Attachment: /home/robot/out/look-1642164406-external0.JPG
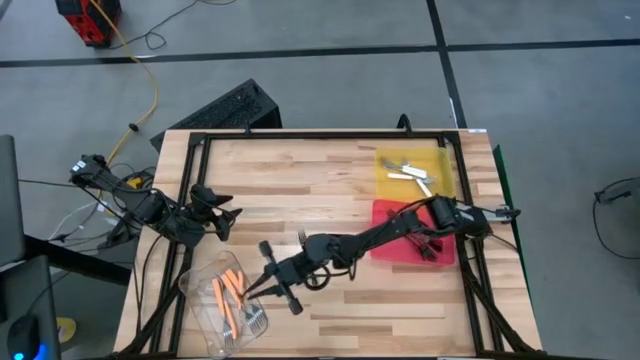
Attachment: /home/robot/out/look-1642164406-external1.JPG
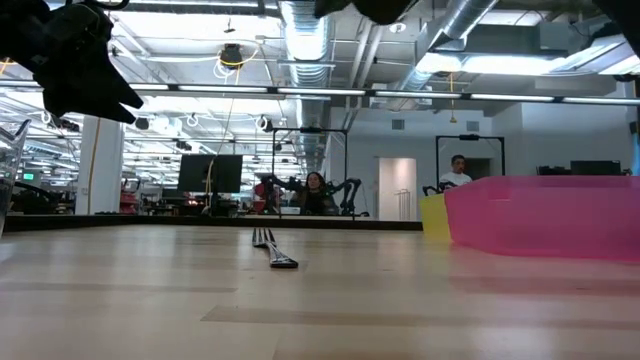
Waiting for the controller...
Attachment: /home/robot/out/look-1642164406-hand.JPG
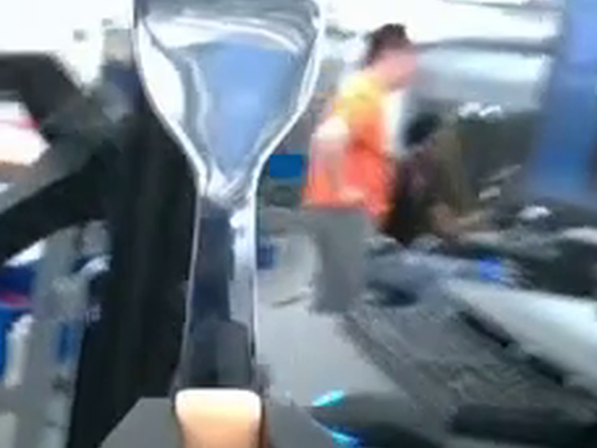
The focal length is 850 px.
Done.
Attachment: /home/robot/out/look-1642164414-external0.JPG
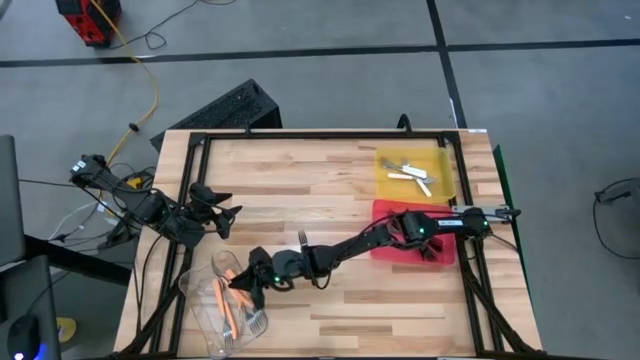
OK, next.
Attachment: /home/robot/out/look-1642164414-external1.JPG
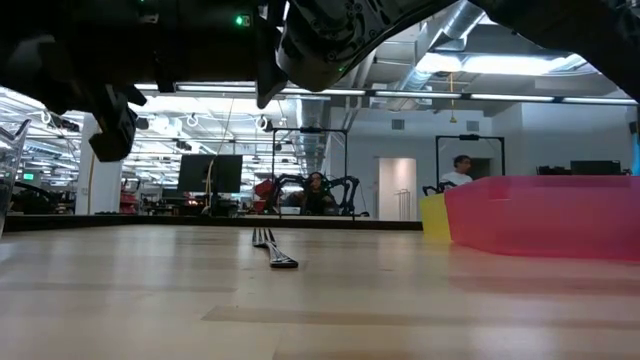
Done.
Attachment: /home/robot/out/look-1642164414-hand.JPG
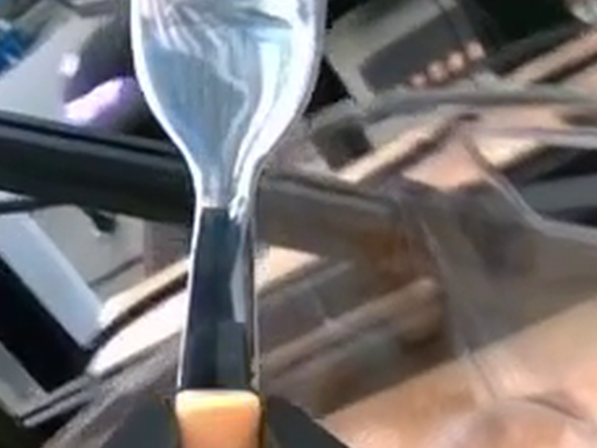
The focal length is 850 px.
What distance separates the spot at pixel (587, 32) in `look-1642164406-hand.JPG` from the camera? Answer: Its depth is about 1258 mm.
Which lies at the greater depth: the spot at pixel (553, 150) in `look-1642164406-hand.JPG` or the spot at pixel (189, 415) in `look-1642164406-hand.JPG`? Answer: The spot at pixel (553, 150) in `look-1642164406-hand.JPG` sits farther back.
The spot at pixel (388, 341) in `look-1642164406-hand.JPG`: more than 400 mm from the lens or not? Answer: Yes
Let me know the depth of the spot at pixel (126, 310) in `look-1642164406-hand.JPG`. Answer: Estimated at 366 mm.
